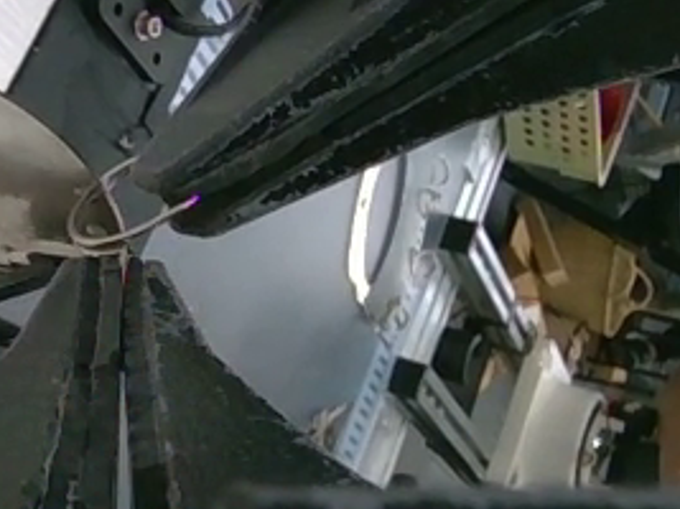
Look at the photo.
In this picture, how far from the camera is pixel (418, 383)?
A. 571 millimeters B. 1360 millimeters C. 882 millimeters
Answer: C.
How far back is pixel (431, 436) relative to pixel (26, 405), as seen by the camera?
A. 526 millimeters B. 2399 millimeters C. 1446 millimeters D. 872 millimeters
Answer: D.
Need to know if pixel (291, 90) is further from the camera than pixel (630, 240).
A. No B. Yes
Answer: A.
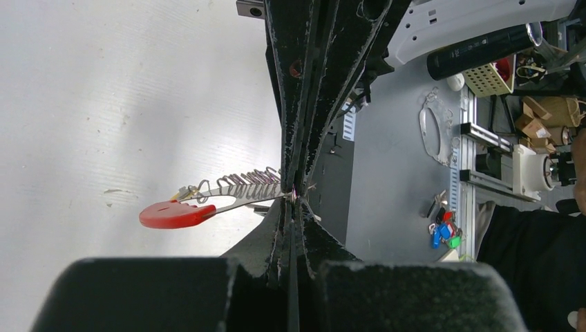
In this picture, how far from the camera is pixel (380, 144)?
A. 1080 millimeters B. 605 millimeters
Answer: B.
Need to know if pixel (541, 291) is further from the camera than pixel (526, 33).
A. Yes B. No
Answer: A.
